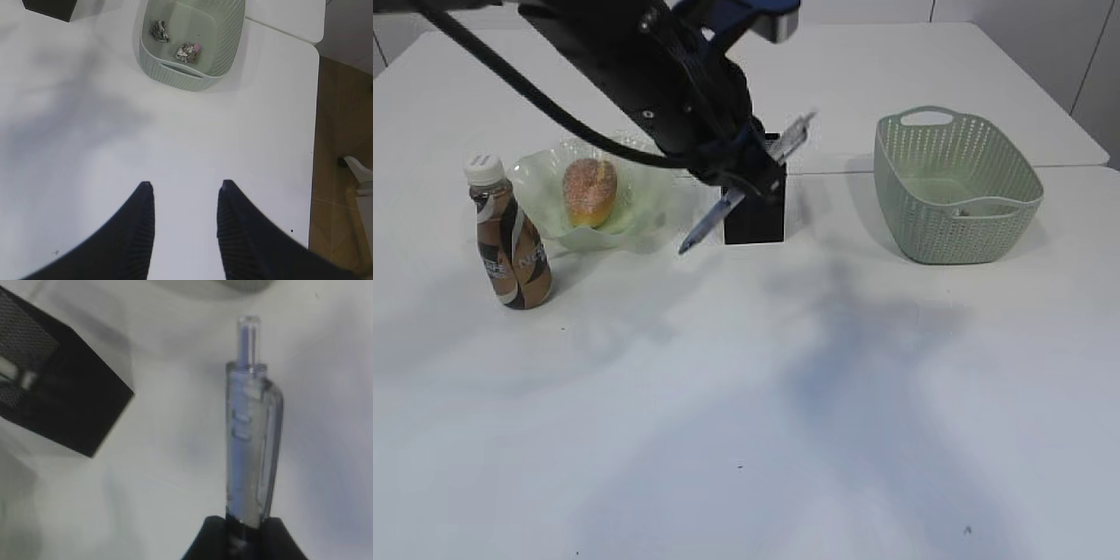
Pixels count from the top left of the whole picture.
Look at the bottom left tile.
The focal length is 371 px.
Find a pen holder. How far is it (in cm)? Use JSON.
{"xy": [58, 391], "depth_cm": 25.0}
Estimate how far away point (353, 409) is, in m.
0.329
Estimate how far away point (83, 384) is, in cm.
26.8
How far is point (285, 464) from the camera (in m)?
0.322
